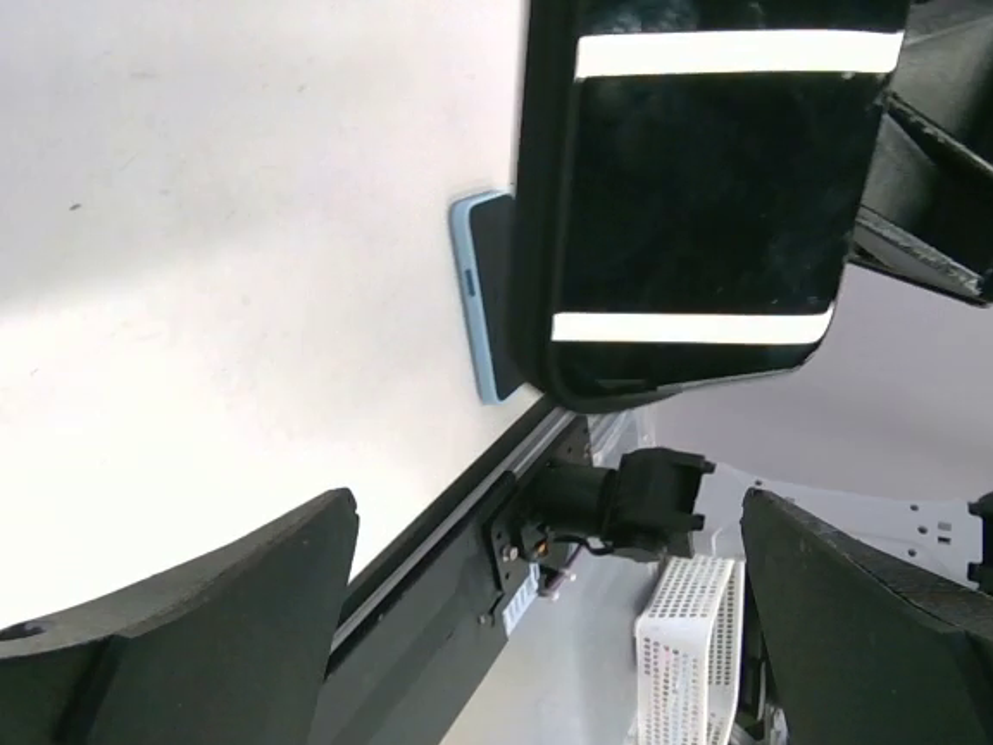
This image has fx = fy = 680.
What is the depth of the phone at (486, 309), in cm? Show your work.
Actual size: about 14.9 cm
Edge pixels: (481, 194), (491, 404)
Size in the image = sqrt((491 - 481)^2 + (404 - 194)^2) = 210 px
Depth = focal length * actual size / size in the image = 680 * 14.9 / 210 = 48.2 cm
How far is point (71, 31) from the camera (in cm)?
23.7
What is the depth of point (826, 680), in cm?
10.2
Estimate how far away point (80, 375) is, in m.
0.249
